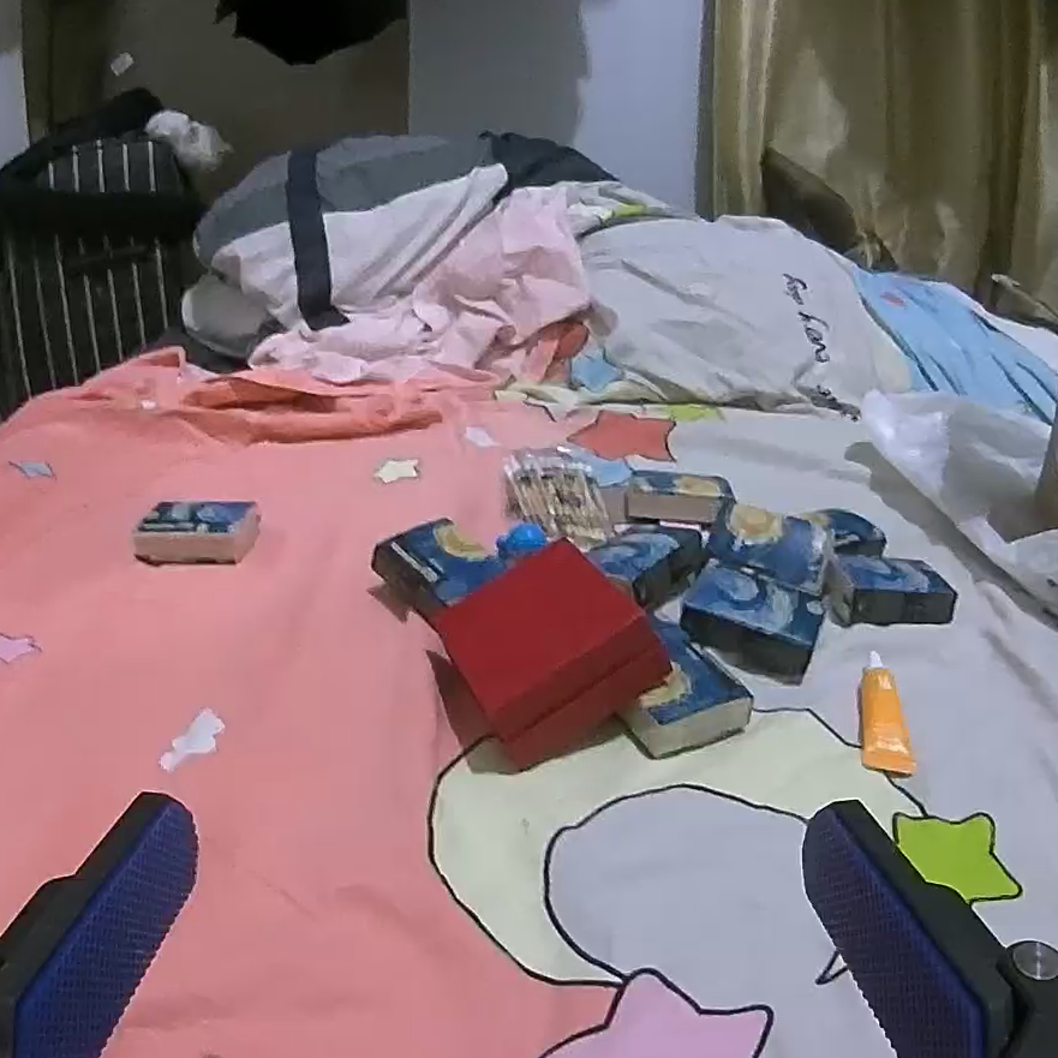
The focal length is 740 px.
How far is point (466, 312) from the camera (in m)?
0.713
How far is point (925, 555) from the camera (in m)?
0.404
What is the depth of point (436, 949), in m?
0.196
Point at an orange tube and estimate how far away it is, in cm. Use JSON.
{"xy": [884, 725], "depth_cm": 27.1}
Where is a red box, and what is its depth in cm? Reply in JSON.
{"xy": [550, 633], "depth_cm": 26.5}
